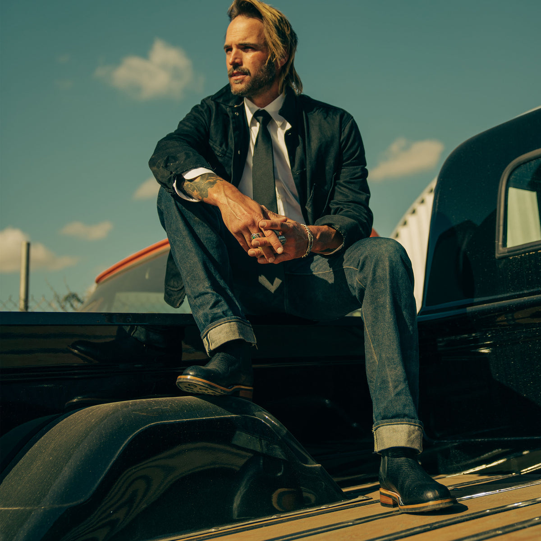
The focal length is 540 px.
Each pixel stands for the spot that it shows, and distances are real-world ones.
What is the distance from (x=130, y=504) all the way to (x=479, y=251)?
162 centimetres

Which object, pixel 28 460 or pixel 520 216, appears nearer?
pixel 28 460

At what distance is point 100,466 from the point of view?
47.8 inches

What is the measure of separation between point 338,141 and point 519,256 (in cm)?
84

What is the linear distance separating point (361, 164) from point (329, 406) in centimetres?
99

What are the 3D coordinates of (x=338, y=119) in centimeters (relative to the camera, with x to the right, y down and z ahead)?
(28, -63, 222)

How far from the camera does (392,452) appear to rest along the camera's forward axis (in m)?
1.47

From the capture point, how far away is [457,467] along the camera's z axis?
6.70ft

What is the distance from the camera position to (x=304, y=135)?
7.30ft

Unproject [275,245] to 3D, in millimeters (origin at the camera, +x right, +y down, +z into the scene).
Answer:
(17, -80, 1716)

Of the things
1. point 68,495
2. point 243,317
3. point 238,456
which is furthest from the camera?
point 243,317

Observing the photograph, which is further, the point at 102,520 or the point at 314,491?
the point at 314,491

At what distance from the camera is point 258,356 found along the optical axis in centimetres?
178

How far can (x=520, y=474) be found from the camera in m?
1.84

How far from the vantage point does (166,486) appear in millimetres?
1274

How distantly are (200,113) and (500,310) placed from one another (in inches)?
55.2

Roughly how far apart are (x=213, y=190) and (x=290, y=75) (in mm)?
899

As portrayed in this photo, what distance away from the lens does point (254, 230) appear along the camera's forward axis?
172 cm

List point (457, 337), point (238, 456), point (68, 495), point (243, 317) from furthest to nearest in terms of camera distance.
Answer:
point (457, 337), point (243, 317), point (238, 456), point (68, 495)

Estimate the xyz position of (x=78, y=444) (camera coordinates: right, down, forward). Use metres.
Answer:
(-0.45, 0.41, 1.26)

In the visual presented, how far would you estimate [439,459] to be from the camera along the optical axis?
209 centimetres

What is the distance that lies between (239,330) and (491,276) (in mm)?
1070

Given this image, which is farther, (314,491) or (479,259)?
(479,259)
